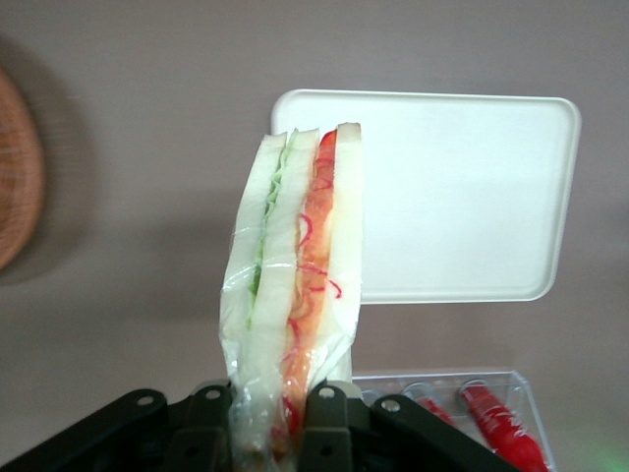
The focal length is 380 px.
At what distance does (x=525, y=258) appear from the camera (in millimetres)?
516

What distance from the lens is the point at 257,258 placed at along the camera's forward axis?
14.7 cm

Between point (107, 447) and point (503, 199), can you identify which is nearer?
point (107, 447)

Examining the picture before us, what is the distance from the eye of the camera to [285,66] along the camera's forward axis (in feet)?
1.439

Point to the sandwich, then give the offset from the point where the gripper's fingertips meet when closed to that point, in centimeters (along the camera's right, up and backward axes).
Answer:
(295, 284), offset (0.4, 3.7, 2.7)

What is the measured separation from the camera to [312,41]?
43.5 cm

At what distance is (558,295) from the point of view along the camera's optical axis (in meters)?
0.533

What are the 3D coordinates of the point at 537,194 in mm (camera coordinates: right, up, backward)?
(287, 61, -495)

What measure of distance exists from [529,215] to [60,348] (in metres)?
0.642

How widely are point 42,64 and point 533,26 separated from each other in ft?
1.841

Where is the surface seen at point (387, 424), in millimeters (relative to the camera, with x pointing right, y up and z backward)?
(19, -51, -105)

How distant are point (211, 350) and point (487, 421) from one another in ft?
1.206

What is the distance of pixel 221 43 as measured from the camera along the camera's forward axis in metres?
0.428

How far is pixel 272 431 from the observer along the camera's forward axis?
0.115m

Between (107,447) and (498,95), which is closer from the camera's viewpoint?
(107,447)

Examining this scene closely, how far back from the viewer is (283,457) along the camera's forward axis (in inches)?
4.44

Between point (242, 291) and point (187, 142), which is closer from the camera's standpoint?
point (242, 291)

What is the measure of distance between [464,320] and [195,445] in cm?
50.6
